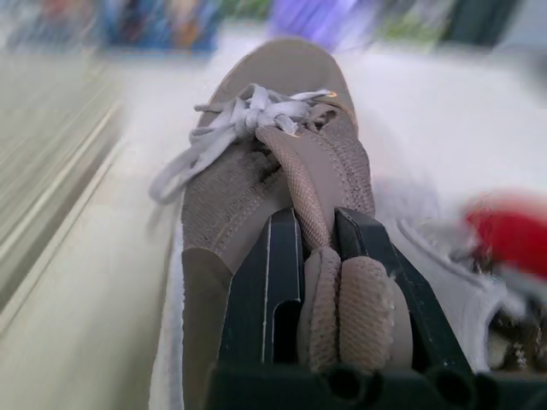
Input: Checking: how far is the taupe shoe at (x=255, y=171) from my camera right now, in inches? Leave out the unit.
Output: 4.6
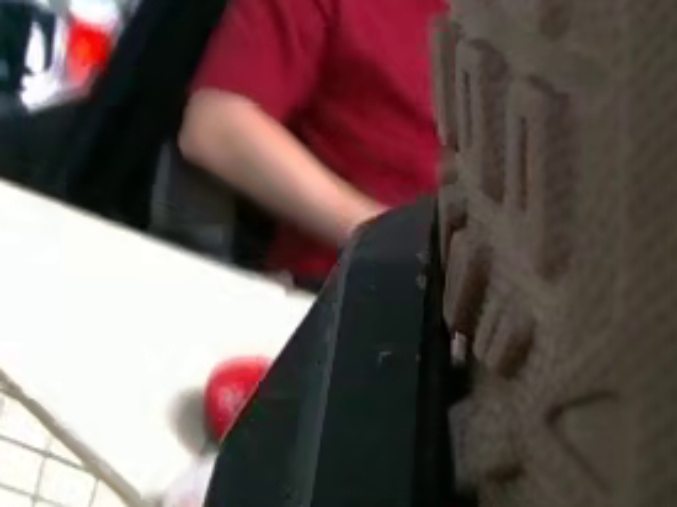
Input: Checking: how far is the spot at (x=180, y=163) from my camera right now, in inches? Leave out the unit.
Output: 41.2
